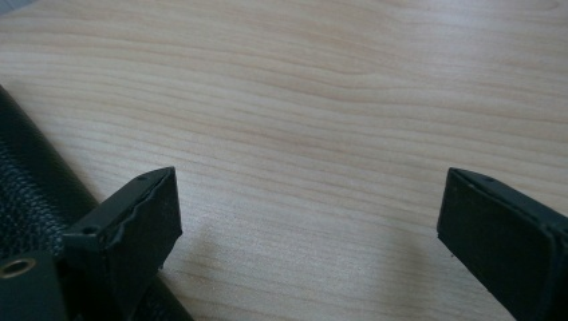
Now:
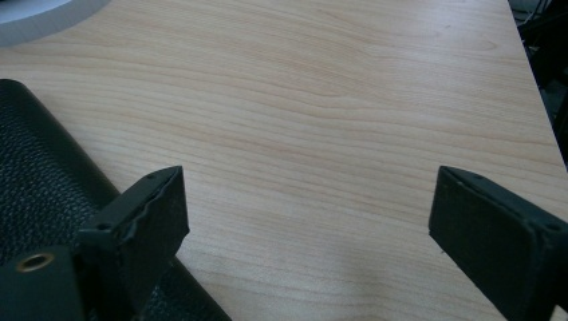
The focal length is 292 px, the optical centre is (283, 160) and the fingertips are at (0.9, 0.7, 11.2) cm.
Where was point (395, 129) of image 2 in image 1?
[436, 113]
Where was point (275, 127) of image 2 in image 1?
[288, 114]
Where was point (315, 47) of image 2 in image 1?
[334, 13]
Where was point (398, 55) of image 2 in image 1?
[436, 20]
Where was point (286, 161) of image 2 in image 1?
[302, 157]
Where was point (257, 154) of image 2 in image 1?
[267, 149]
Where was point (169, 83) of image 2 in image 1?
[160, 63]
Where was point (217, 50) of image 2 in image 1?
[217, 20]
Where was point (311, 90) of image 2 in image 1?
[331, 67]
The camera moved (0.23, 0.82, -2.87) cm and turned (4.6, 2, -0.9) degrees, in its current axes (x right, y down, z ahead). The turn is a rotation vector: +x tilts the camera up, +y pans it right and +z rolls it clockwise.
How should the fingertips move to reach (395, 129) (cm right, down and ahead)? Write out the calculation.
In image 1: (436, 113)
Lens distortion: small
Without the rotation = (436, 113) rotated by (-4.6, -2, 0.9) degrees = (422, 140)
Disparity in x = 422 - 395 = 27 px
Pixels from centre = 422 - 283 = 139 px
Depth = (focal length * move right - pixels from centre * move ahead) / disparity = (292 * 0.23 - 139 * (-2.87)) / 27 = (67.16 - (-398.93)) / 27 = 466.09 / 27 = 17.3 cm
Right of the camera = (x - centre x) * depth / focal length = (395 - 283) * 17.3 / 292 = 6.6 cm
Down from the camera = (y - centre y) * depth / focal length = (129 - 160) * 17.3 / 292 = -1.8 cm
Offset = (right, down, depth) - fingertips = (6.6, -1.8, 17.3) - (0.9, 0.7, 11.2) = (5.7, -2.5, 6.1) cm
Would closing now pinch that exact spot? no
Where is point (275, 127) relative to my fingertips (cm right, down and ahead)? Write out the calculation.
In image 1: (288, 114)
Lens distortion: small
Without the rotation = (288, 114) rotated by (-4.6, -2, 0.9) degrees = (278, 138)
Disparity in y = 138 - 127 = 11 px
Pixels from centre = 138 - 160 = -22 px
Depth = (focal length * move down - pixels from centre * move ahead) / disparity = (292 * 0.82 - (-22) * (-2.87)) / 11 = (239.44 - 63.14) / 11 = 176.3 / 11 = 16.0 cm
Right of the camera = (x - centre x) * depth / focal length = (275 - 283) * 16.0 / 292 = -0.4 cm
Down from the camera = (y - centre y) * depth / focal length = (127 - 160) * 16.0 / 292 = -1.8 cm
Offset = (right, down, depth) - fingertips = (-0.4, -1.8, 16.0) - (0.9, 0.7, 11.2) = (-1.3, -2.5, 4.8) cm
Would closing now pinch that exact spot? no
